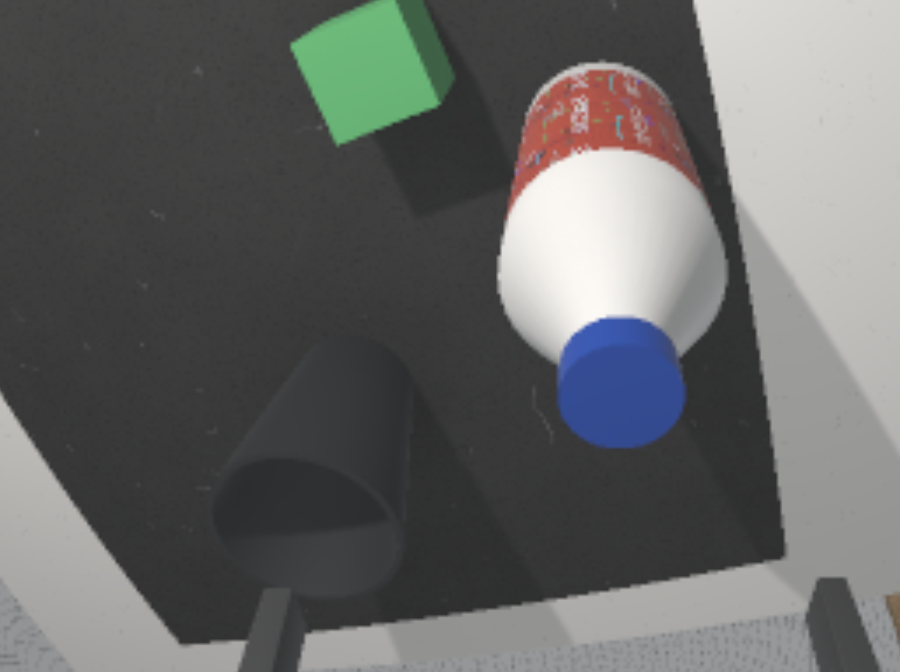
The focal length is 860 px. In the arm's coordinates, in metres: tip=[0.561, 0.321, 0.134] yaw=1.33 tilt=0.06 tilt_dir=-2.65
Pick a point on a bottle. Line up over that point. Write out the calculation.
Bottle: at (611, 250)
Where the gripper would land: (561, 407)
Gap right in the picture: about 0.013 m
Gap up in the picture: about 0.024 m
Picture right, in the arm's axes = (cos(yaw), sin(yaw)) = (cos(1.33), sin(1.33)) = (0.238, 0.971)
Picture up, in the arm's axes = (-sin(yaw), cos(yaw)) = (-0.971, 0.238)
Move = gap right * picture right + gap up * picture up = 0.013 * (0.238, 0.971) + 0.024 * (-0.971, 0.238) = (-0.020, 0.018) m
Target = tip + move = (0.561, 0.321) + (-0.020, 0.018) = (0.541, 0.339) m
Distance to move = sqrt((-0.020)^2 + 0.018^2) = 0.027 m
Lined up before moving (within 0.02 m)? 0.027 >= 0.02, so no
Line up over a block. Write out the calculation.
Block: at (376, 64)
Where the gripper would land: (561, 407)
Gap right in the picture: about -0.073 m
Gap up in the picture: about 0.048 m
Picture right, in the arm's axes = (cos(yaw), sin(yaw)) = (cos(1.33), sin(1.33)) = (0.238, 0.971)
Picture up, in the arm's axes = (-sin(yaw), cos(yaw)) = (-0.971, 0.238)
Move = gap right * picture right + gap up * picture up = -0.073 * (0.238, 0.971) + 0.048 * (-0.971, 0.238) = (-0.064, -0.059) m
Target = tip + move = (0.561, 0.321) + (-0.064, -0.059) = (0.497, 0.262) m
Distance to move = sqrt((-0.064)^2 + (-0.059)^2) = 0.087 m
Lined up before moving (within 0.02 m)? 0.087 >= 0.02, so no
